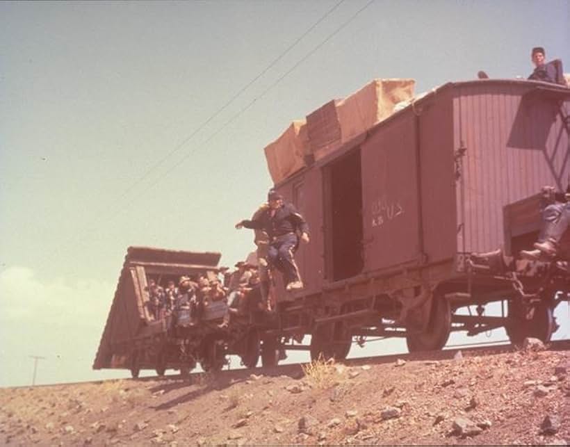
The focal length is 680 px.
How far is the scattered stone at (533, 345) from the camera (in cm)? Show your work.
Opposite edges: (523, 344), (546, 346)
Physical size ~ 24.2 cm
Apparent size = sqrt((546 - 523)**2 + (346 - 344)**2) = 23 px
Depth = focal length * physical size / apparent size = 680 * 24.2 / 23 = 715.5 cm
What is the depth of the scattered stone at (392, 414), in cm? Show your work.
Opposite edges: (380, 415), (401, 411)
Physical size ~ 17.7 cm
Apparent size = sqrt((401 - 380)**2 + (415 - 411)**2) = 21 px
Depth = focal length * physical size / apparent size = 680 * 17.7 / 21 = 573.1 cm
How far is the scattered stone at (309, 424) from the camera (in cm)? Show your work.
Opposite edges: (297, 423), (318, 423)
Physical size ~ 19.9 cm
Apparent size = 318 - 297 = 21 px
Depth = focal length * physical size / apparent size = 680 * 19.9 / 21 = 644.4 cm
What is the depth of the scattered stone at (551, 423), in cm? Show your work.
Opposite edges: (550, 414), (550, 435)
Physical size ~ 13.8 cm
Apparent size = 435 - 414 = 21 px
Depth = focal length * physical size / apparent size = 680 * 13.8 / 21 = 446.9 cm
